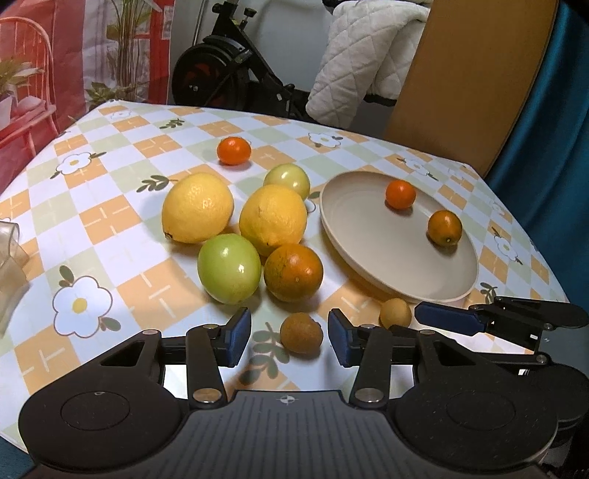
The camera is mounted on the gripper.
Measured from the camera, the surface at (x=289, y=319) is 17.8 centimetres away.
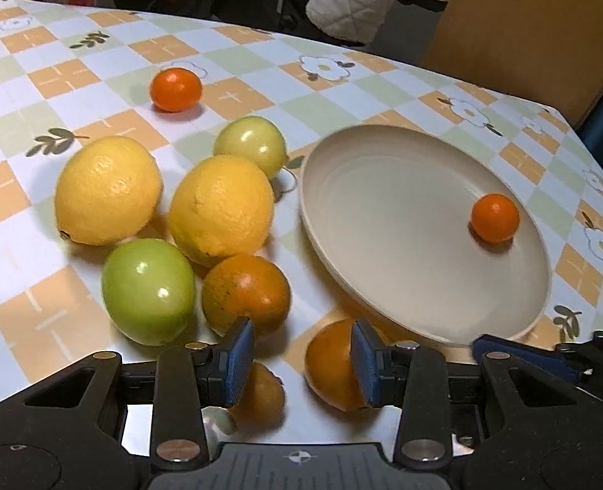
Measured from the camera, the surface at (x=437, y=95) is 45.3 centimetres away.
